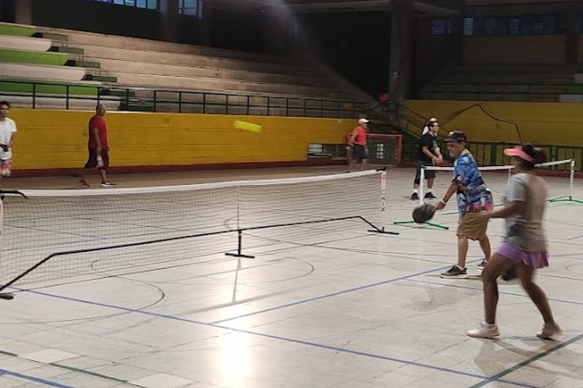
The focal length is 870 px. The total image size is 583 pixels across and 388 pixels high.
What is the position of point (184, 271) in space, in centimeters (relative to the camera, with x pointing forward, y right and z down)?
(1155, -140, 102)

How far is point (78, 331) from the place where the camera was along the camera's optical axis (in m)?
8.26

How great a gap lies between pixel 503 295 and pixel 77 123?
20.8 m

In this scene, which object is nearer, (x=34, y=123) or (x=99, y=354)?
(x=99, y=354)

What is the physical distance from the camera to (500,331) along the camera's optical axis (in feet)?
28.4

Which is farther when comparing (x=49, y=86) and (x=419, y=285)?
(x=49, y=86)

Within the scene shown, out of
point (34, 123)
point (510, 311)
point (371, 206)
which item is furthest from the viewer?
point (34, 123)

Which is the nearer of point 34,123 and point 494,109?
point 34,123

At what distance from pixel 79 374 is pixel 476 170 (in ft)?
19.8

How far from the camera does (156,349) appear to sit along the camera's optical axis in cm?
772

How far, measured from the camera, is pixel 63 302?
945cm

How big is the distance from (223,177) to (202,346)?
21953mm

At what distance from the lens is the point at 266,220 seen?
1770cm

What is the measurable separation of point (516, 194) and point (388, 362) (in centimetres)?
195

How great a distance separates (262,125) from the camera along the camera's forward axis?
118 ft

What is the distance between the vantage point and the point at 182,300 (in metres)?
9.77

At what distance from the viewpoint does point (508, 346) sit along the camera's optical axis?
8108 millimetres

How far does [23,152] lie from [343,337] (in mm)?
20948

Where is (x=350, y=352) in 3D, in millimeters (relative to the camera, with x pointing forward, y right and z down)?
(7773, 525, 1405)

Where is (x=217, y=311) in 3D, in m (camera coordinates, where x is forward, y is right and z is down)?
(9.27, -0.78, 1.24)

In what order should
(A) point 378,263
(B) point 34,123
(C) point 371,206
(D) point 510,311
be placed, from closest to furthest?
(D) point 510,311 → (A) point 378,263 → (C) point 371,206 → (B) point 34,123

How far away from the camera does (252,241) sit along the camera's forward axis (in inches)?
572

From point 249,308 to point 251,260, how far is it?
10.1 feet
